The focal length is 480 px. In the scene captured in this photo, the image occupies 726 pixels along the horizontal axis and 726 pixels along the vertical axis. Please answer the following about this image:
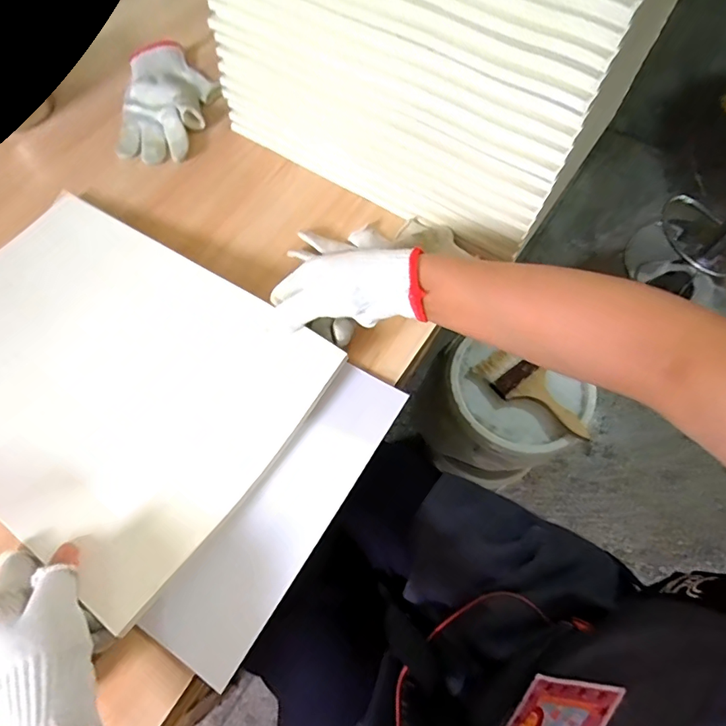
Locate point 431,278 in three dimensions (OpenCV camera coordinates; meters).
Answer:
(0.052, -0.063, 0.361)

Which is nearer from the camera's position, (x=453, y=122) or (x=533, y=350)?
(x=533, y=350)

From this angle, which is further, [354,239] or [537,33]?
[354,239]

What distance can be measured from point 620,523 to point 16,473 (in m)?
1.250

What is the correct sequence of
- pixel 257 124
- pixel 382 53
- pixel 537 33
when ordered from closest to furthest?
pixel 537 33 → pixel 382 53 → pixel 257 124

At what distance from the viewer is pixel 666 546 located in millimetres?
1138

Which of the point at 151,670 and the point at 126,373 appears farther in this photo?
the point at 126,373

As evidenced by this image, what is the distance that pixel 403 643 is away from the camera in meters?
0.465

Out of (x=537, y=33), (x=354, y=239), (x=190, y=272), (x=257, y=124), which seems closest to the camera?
(x=537, y=33)

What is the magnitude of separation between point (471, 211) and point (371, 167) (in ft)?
0.389

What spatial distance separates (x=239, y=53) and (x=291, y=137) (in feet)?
0.294

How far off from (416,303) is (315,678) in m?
0.375

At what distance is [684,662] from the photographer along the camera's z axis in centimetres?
23.5

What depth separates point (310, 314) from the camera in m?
0.408

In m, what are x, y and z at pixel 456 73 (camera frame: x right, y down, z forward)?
(0.073, -0.227, 0.380)

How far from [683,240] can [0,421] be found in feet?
5.848

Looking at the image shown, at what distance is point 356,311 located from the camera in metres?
0.393

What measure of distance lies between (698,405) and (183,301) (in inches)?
16.35

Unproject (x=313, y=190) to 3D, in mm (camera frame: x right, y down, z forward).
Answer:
(-57, -197, 551)

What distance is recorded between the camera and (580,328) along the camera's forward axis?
13.36 inches

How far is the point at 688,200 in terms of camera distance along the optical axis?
141.1cm

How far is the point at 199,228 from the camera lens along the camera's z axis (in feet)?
1.671

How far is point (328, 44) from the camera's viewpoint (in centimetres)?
42.5
